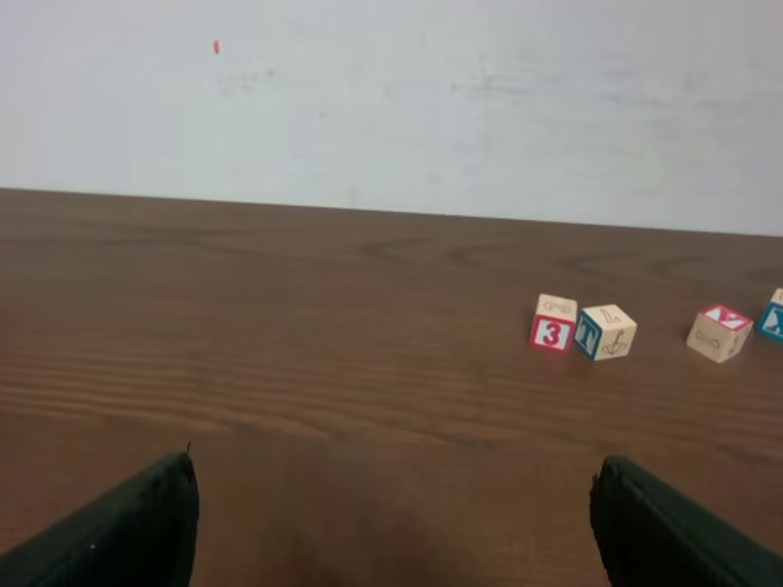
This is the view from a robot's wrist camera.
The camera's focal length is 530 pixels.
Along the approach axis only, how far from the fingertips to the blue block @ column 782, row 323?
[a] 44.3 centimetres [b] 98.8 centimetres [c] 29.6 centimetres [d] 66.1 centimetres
c

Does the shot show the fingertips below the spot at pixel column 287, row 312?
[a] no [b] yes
b

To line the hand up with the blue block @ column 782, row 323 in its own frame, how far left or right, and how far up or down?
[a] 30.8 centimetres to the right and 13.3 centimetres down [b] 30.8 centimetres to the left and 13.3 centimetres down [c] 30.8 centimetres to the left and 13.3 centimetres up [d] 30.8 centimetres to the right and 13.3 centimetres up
a

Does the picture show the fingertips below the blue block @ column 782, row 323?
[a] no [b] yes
b

